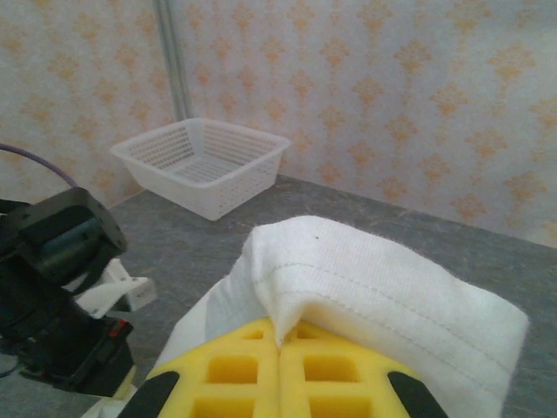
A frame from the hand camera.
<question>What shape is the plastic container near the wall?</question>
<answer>It is rectangular, with sides that slope outward toward the top.</answer>
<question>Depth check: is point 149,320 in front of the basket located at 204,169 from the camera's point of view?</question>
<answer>Yes.</answer>
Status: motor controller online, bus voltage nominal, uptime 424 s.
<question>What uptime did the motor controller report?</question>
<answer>The motor controller reported an uptime of 424 s.</answer>
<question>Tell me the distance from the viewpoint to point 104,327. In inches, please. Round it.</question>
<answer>13 in.</answer>
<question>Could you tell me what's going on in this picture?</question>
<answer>A yellow gripper is holding a piece of white cloth above a grey surface. A white plastic basket sits near the back, in front of a wall with an orange floral pattern. Part of a black device, possibly another robot arm, is visible on the left.</answer>
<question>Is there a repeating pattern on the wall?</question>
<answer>Yes, the wall has a repeating floral pattern.</answer>
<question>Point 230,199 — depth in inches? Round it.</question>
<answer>26 in.</answer>
